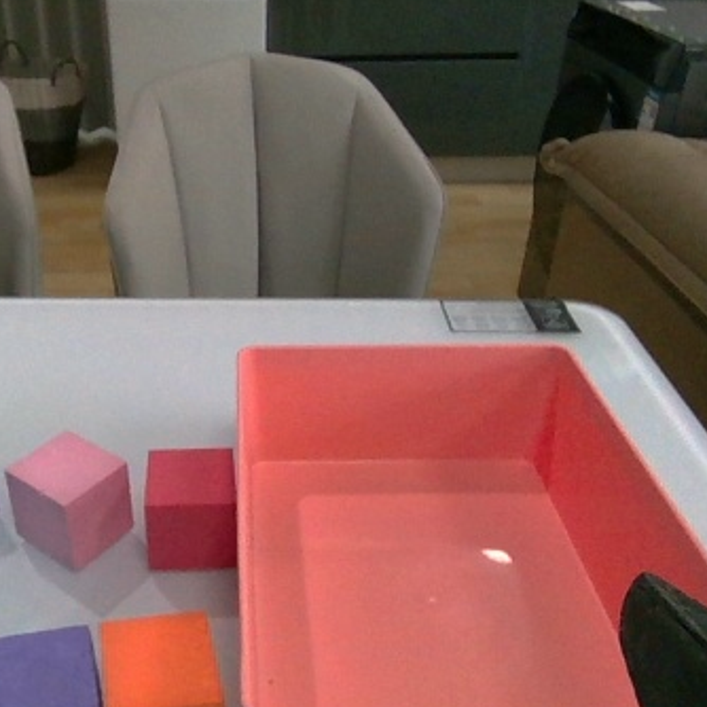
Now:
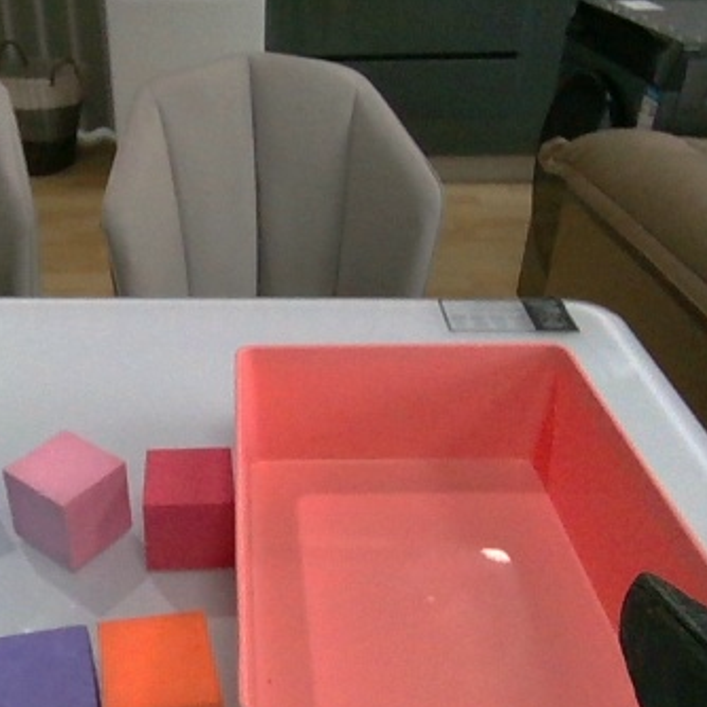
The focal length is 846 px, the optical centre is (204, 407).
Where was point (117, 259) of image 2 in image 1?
[118, 259]
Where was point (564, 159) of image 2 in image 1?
[565, 160]
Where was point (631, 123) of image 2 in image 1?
[633, 125]
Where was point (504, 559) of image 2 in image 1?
[506, 560]
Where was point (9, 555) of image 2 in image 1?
[11, 555]
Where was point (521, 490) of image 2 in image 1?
[523, 490]
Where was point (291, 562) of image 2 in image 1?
[292, 562]
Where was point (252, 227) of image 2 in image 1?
[254, 227]
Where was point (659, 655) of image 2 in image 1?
on the gripper
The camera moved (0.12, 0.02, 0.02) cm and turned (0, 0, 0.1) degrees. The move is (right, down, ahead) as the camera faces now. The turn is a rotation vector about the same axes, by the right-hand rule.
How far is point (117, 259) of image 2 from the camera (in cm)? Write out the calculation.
Same point in image 1: (118, 259)
Lens distortion: small
Without the rotation = (118, 259) rotated by (0, 0, -0.1) degrees = (118, 259)
Disparity in x = 118 - 117 = 1 px, too small to triangulate
Estimated depth ≈ 109.2 cm
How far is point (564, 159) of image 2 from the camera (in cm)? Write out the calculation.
Same point in image 1: (565, 160)
Lens distortion: small
Without the rotation = (565, 160) rotated by (0, 0, -0.1) degrees = (565, 159)
Disparity in x = 565 - 564 = 1 px, too small to triangulate
Estimated depth ≈ 162.6 cm
